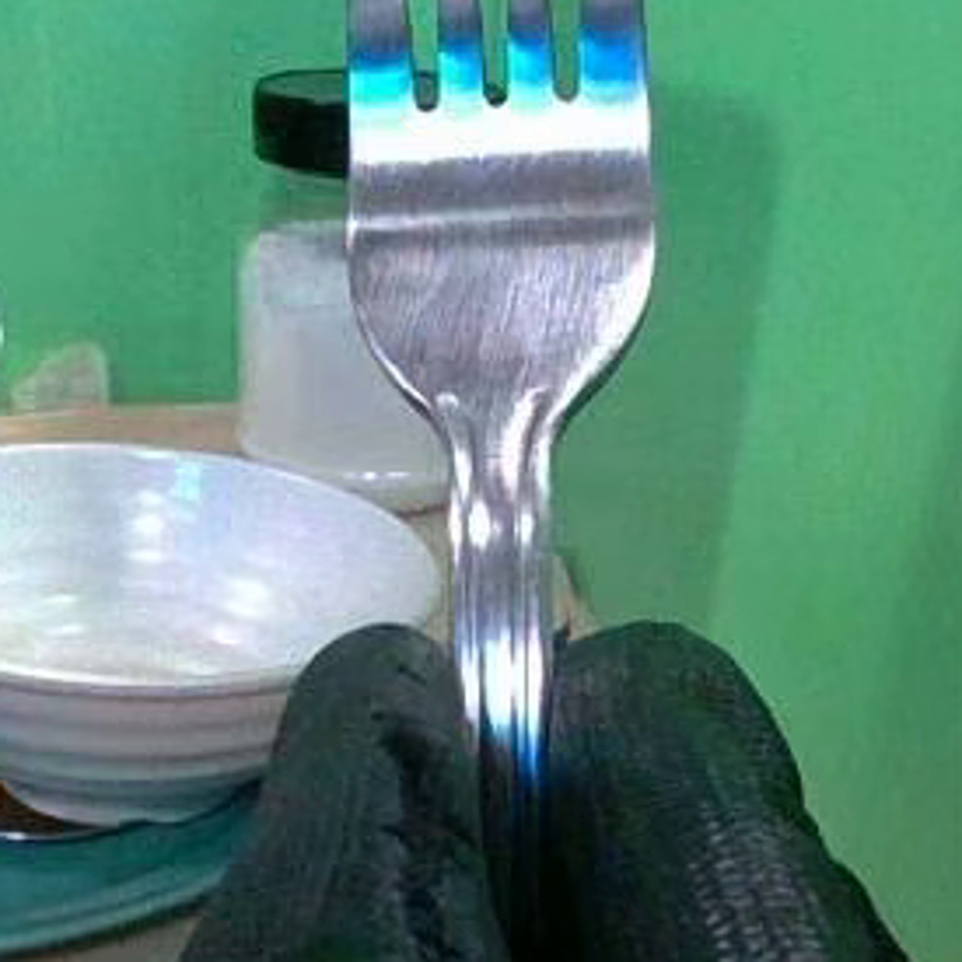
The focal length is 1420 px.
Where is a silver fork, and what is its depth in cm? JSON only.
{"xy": [505, 215], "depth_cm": 11.4}
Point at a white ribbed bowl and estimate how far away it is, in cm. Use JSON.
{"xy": [92, 617], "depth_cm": 35.1}
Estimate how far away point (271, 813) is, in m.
0.073
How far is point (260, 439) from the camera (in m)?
0.456
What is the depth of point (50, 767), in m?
0.287
